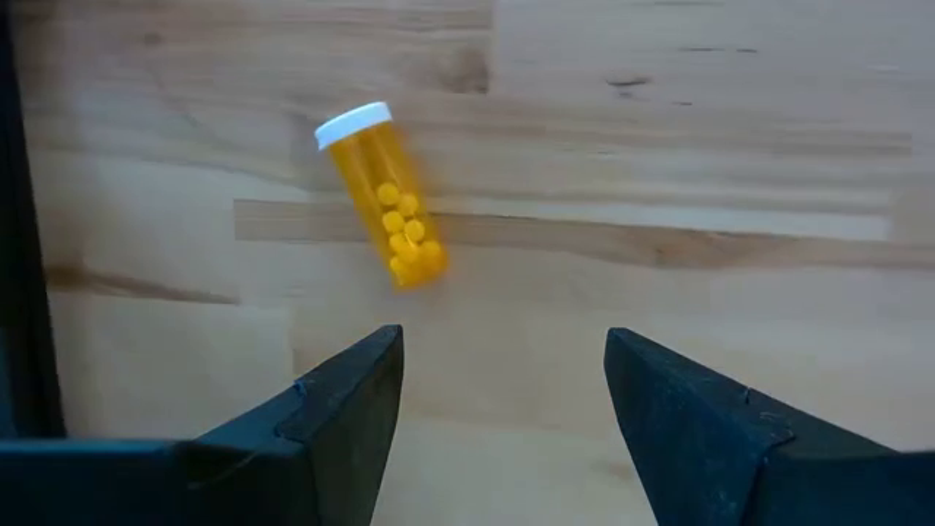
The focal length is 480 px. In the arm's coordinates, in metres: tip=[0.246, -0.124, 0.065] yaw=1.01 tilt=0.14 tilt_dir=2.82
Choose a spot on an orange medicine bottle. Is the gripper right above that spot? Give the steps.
Orange medicine bottle: at (358, 136)
Spot straight below the gripper: (503, 268)
Offset right in the image: about -0.051 m
Offset up in the image: about 0.052 m
Image right, in the arm's axes = (cos(yaw), sin(yaw)) = (cos(1.01), sin(1.01)) = (0.532, 0.847)
Image up, in the arm's axes = (-sin(yaw), cos(yaw)) = (-0.847, 0.532)
Move = offset right * image right + offset up * image up = -0.051 * (0.532, 0.847) + 0.052 * (-0.847, 0.532) = (-0.071, -0.016) m
New position = tip + move = (0.246, -0.124) + (-0.071, -0.016) = (0.175, -0.140) m
Distance to move = sqrt((-0.071)^2 + (-0.016)^2) = 0.073 m
Lined up (within 0.02 m)? 0.073 >= 0.02, so no
